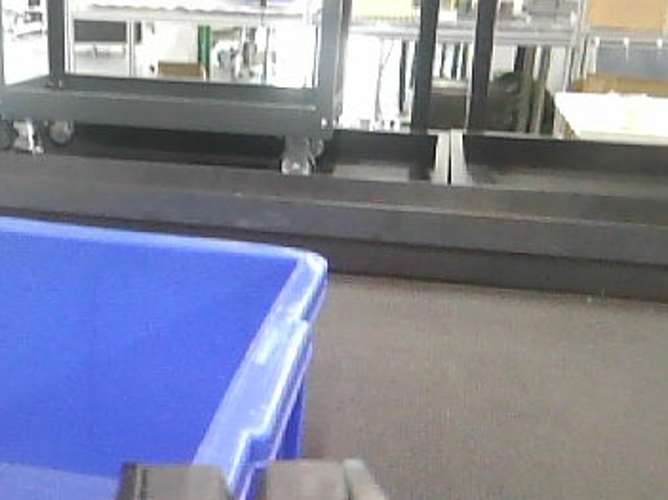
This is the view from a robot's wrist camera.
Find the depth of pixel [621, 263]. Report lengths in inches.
40.3
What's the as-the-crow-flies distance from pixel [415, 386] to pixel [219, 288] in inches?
11.2
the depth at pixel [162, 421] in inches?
22.8
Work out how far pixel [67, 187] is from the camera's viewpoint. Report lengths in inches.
41.8
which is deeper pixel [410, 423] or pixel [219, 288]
pixel [410, 423]
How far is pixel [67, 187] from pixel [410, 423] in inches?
21.2
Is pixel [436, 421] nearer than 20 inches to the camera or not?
no
